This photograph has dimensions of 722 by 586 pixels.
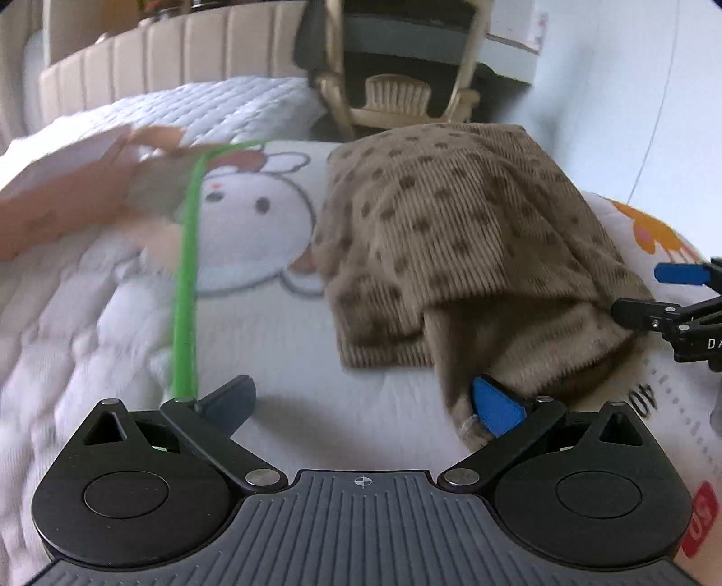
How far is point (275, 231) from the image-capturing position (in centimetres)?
23.3

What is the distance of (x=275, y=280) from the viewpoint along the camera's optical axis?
20.4 cm

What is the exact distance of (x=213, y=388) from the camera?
0.505 feet

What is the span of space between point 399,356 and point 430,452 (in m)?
0.051

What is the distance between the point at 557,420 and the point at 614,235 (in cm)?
33.0

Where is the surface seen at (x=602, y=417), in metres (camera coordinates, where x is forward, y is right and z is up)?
(0.071, 0.066, -0.033)

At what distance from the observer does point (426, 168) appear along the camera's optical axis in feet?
0.585

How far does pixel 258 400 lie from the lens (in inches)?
5.98

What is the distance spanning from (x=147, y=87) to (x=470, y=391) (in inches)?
62.13

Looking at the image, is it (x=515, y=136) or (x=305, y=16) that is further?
(x=305, y=16)

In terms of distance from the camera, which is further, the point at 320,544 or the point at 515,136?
the point at 515,136

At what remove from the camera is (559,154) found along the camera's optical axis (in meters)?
1.090

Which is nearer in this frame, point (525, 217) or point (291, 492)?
point (291, 492)

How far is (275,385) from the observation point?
158 millimetres

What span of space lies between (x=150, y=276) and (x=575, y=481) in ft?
0.808

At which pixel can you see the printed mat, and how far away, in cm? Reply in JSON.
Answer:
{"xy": [280, 360], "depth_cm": 16.7}

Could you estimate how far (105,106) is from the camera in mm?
941

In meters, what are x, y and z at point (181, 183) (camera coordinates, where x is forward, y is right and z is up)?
(0.294, -0.183, 0.116)
